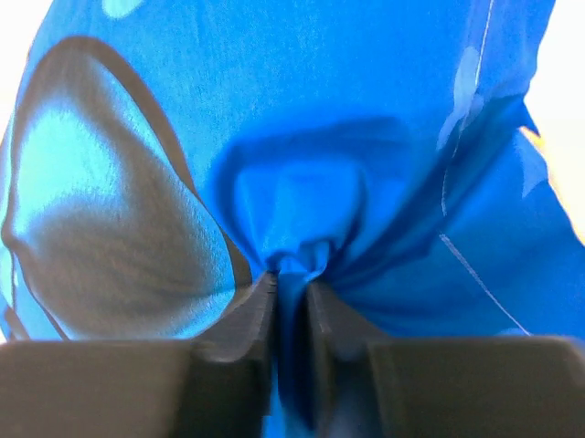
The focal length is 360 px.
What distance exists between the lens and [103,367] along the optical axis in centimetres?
3.3

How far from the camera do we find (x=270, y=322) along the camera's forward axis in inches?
3.65

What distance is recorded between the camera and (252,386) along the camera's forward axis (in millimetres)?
59

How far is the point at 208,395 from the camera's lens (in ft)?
0.142

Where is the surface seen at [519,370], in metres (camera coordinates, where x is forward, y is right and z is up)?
(0.032, 0.020, -0.013)

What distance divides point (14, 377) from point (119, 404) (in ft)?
0.034

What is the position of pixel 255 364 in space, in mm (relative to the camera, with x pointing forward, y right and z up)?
(63, -7, -25)

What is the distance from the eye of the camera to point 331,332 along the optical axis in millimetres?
80

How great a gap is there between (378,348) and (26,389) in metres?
0.032

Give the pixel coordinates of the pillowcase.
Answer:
(302, 202)

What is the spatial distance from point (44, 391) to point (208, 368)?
0.016 meters

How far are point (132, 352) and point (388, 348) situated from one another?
0.024 metres

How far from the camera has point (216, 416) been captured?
0.154 ft

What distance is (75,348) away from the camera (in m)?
0.034

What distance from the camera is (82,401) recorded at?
0.100 ft
